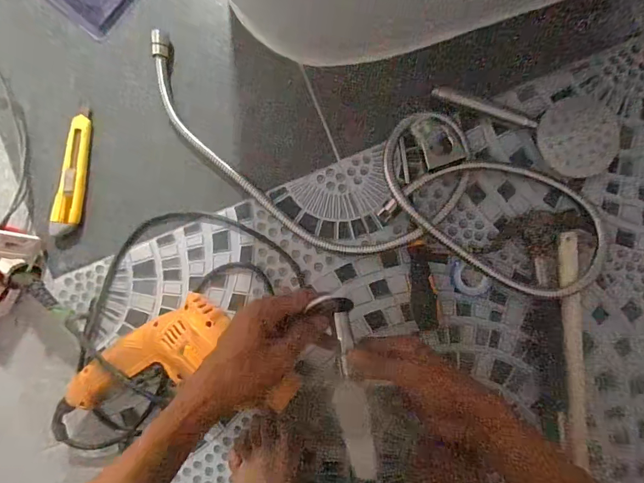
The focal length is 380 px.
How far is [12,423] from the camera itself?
45.8 cm

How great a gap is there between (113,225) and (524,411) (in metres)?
0.557

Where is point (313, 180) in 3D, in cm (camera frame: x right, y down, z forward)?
(-1.0, -7.5, 47.1)

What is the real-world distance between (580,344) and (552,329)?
3.6 centimetres

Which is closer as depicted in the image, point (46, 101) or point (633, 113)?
point (633, 113)

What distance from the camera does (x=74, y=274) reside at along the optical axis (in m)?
0.493

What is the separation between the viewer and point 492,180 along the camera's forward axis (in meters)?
0.451

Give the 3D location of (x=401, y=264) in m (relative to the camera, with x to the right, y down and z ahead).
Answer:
(0.099, 0.029, 0.457)

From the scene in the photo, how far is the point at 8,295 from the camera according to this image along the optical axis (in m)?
0.484

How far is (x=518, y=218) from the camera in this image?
0.443 meters

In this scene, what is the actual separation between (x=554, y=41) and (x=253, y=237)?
0.446 metres

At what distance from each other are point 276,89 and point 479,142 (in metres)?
0.263

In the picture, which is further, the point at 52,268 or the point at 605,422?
the point at 52,268

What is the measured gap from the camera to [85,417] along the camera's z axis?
47.9 cm

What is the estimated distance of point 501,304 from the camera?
0.443 metres

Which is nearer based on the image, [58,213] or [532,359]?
[532,359]

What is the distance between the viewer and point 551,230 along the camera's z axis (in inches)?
16.97

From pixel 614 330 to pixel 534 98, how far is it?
295 millimetres

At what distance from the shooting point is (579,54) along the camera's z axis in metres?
0.453

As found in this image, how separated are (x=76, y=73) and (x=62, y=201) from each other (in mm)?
165

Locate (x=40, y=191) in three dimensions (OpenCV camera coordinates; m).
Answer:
(-0.359, -0.063, 0.500)
